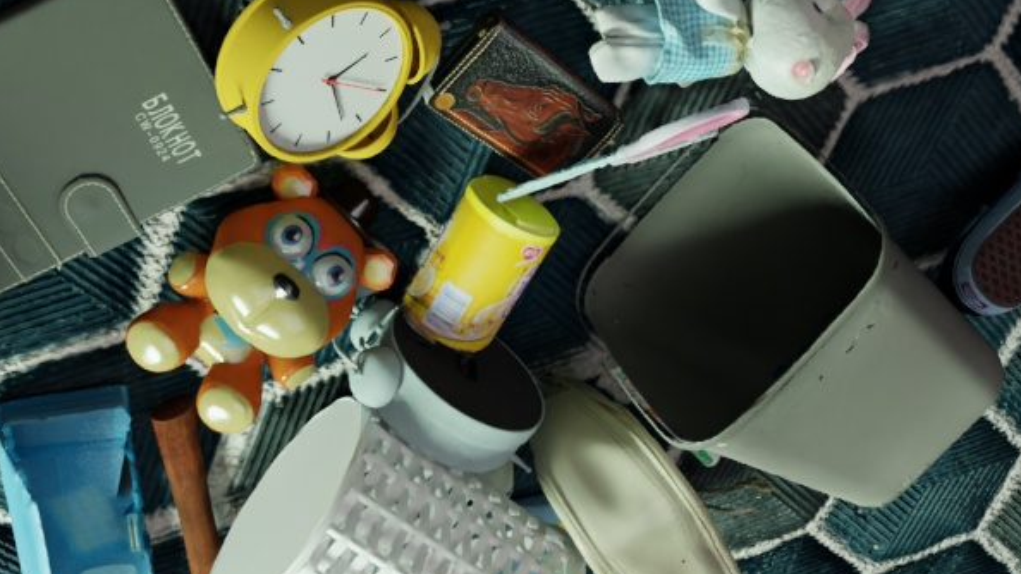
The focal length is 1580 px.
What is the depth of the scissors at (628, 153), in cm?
102.4
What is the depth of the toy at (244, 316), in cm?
98.6
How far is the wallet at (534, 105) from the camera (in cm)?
101.0
